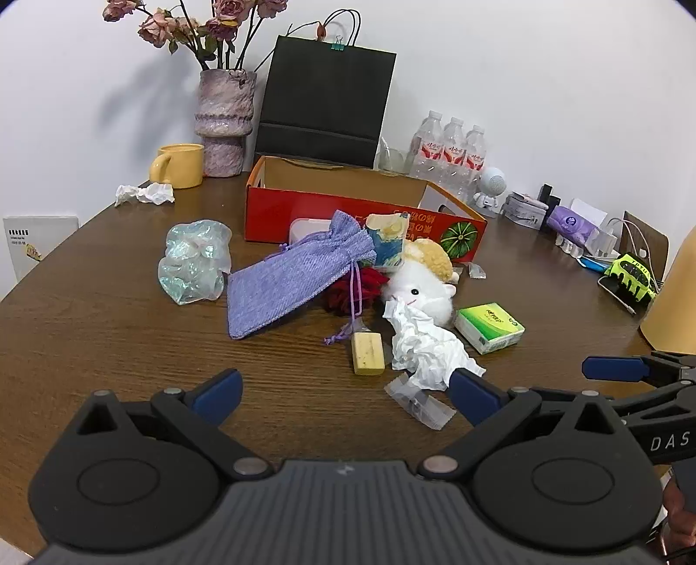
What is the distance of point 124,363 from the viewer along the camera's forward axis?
0.20m

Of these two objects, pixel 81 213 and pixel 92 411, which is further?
pixel 81 213

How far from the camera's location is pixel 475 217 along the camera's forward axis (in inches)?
18.04

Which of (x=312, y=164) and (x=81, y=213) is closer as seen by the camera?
(x=312, y=164)

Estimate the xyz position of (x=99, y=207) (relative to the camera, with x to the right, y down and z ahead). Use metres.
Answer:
(-0.713, -0.242, 0.717)

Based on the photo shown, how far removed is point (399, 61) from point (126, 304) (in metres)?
0.77

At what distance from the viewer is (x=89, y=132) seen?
1.964 ft

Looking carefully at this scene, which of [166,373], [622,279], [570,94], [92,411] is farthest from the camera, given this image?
[570,94]

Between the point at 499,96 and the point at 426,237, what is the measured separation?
610mm

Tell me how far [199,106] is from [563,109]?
39.26 inches

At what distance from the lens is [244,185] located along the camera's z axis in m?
0.61

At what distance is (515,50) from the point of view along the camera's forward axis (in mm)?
616

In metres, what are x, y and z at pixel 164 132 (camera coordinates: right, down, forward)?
(-0.459, -0.401, 0.655)

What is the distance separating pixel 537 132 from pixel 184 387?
1.02 meters

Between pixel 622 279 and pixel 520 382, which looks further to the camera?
pixel 622 279

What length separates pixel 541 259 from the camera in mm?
591

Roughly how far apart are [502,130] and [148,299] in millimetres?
908

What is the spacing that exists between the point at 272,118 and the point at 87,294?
51.1cm

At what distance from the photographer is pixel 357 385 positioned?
22.9 cm

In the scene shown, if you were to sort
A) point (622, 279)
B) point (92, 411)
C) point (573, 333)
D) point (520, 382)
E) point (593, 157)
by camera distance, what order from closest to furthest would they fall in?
point (92, 411), point (520, 382), point (573, 333), point (622, 279), point (593, 157)

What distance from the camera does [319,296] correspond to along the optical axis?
0.32 m

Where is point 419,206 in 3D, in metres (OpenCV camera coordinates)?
(0.151, -0.174, 0.639)

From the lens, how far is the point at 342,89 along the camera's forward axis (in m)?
0.58
